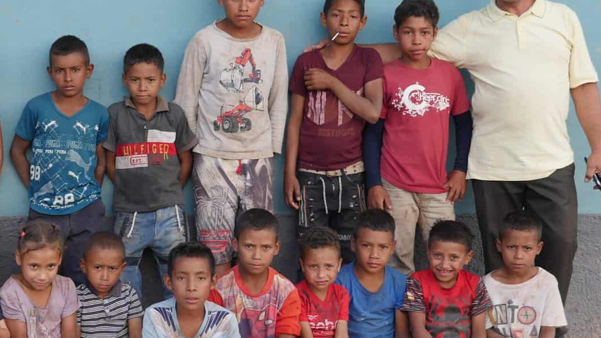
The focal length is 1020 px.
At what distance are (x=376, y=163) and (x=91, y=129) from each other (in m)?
1.20

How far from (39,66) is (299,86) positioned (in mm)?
1089

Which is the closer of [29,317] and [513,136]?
[29,317]

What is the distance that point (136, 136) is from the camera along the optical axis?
162 inches

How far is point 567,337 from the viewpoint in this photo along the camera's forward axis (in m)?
4.76

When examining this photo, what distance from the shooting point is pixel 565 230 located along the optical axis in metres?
4.30

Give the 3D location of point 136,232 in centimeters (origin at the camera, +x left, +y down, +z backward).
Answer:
(67, 26, -410)

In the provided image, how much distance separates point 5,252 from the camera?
420cm

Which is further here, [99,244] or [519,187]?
[519,187]

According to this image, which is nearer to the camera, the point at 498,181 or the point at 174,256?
the point at 174,256

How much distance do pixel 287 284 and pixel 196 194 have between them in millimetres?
648

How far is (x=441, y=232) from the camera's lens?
3988mm

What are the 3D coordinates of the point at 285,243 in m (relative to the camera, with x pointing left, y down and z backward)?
(0.06, 0.33, -4.48)

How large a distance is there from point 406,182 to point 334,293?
0.67 metres

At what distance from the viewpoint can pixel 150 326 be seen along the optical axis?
140 inches

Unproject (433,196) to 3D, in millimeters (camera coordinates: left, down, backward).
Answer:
(-558, 115, -4335)

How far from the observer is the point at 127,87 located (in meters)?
4.26

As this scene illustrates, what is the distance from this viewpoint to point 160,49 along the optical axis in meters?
4.31

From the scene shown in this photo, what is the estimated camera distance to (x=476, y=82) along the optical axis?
437cm

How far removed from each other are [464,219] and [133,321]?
1.69m

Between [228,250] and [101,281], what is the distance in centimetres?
67
